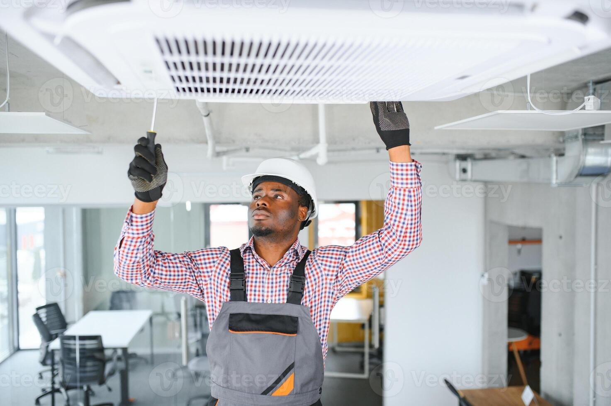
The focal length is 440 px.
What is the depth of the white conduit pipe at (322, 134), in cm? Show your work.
Endpoints: (322, 103), (322, 165)
Physical size ≈ 40.0 cm
Apparent size = 165 − 103 = 62 px
Depth = focal length × physical size / apparent size = 440 × 40.0 / 62 = 283.9 cm
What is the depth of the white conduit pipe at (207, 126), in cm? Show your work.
Endpoints: (201, 101), (213, 157)
Physical size ≈ 37.2 cm
Apparent size = √((213 − 201)² + (157 − 101)²) = 57 px
Depth = focal length × physical size / apparent size = 440 × 37.2 / 57 = 287.2 cm
